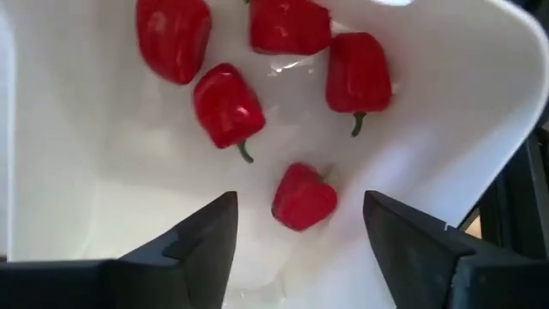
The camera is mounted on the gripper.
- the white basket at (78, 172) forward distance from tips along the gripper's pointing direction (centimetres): 4.0
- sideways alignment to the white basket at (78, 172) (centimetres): 12.0 left
